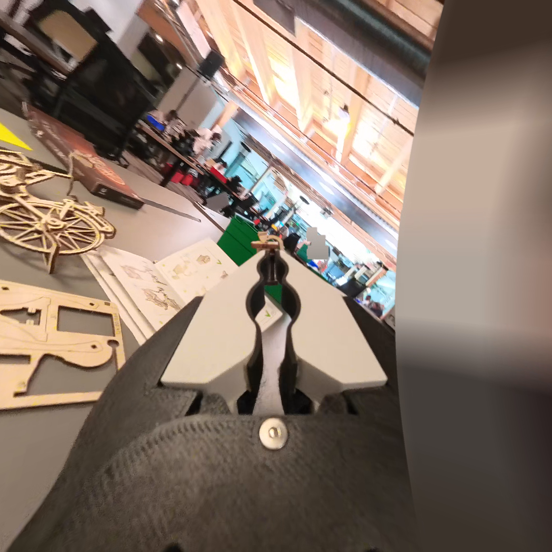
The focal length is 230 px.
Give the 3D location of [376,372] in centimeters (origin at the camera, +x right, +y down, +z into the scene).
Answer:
(2.9, 2.8, 6.7)

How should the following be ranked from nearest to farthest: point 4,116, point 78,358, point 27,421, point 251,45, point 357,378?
point 357,378 → point 27,421 → point 78,358 → point 4,116 → point 251,45

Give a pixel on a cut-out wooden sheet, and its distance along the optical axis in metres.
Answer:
(59, 337), 0.150 metres

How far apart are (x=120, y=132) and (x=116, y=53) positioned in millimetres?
512

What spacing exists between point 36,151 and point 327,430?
0.501 meters

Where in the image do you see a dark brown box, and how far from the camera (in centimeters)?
(83, 161), 37.4 centimeters

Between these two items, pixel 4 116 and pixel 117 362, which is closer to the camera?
pixel 117 362

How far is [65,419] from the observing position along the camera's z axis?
0.398 feet

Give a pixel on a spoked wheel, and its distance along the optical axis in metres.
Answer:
[51, 221], 0.196 metres

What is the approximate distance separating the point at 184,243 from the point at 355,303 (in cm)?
44.3

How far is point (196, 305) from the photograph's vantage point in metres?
0.091

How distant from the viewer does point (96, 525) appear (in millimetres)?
38

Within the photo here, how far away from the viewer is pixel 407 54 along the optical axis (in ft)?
6.531

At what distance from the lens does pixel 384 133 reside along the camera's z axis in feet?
14.080

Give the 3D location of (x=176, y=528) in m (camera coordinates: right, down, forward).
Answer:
(-0.017, 0.042, 0.038)

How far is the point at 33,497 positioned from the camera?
9.5 cm

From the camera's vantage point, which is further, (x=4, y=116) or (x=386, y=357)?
(x=4, y=116)

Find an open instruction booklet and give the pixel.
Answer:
[167,277]

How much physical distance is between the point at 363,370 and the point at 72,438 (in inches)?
5.81

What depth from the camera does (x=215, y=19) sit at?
475.1 centimetres

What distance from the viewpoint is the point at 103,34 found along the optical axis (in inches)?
53.36
